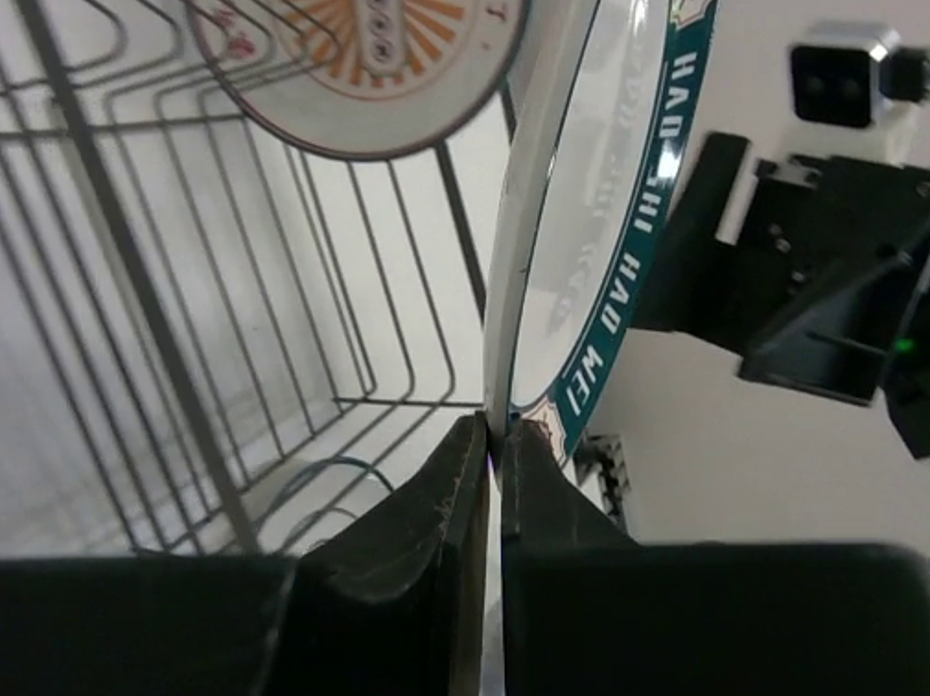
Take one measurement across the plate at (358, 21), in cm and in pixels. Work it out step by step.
Physical span ≈ 19.1 cm
Opposite edges: (194, 28), (522, 28)
Span in pixels = 522 - 194 = 328 px
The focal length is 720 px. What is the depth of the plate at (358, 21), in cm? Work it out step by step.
Depth = focal length * physical span / span in pixels = 720 * 19.1 / 328 = 41.9 cm
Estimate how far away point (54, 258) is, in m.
0.32
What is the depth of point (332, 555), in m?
0.08
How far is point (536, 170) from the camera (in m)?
0.13
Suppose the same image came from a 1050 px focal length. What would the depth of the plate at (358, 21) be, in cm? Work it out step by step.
Depth = focal length * physical span / span in pixels = 1050 * 19.1 / 328 = 61.1 cm
